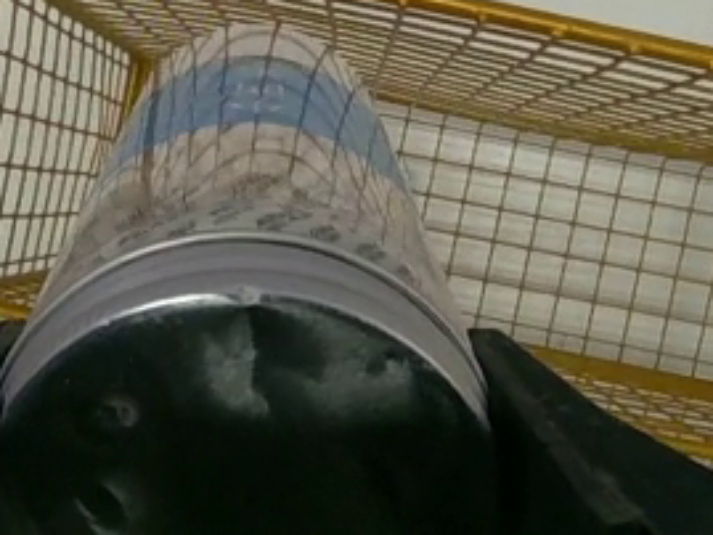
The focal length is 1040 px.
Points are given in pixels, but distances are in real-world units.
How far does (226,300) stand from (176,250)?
1.3 centimetres

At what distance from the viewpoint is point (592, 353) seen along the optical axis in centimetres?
41.4

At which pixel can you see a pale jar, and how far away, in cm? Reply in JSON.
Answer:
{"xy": [242, 488], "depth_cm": 10.4}

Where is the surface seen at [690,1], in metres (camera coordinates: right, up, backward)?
(0.131, 0.105, -0.410)

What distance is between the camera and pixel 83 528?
4.14 inches

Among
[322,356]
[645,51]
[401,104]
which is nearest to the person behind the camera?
[322,356]

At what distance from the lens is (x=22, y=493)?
10.4 cm

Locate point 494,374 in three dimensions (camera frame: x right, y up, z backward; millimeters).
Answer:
(16, -12, -123)

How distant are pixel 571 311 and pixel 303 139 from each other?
0.942 ft

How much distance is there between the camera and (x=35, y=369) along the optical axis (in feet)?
0.329

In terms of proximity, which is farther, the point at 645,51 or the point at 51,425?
the point at 645,51

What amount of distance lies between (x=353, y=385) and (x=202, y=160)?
45 millimetres

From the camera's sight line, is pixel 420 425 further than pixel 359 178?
No

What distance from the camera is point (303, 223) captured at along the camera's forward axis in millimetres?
115

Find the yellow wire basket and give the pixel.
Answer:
(648, 117)

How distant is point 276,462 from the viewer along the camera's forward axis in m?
0.103

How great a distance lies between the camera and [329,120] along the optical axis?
0.155 meters

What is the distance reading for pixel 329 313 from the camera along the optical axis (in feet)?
0.326

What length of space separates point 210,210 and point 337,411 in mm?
30
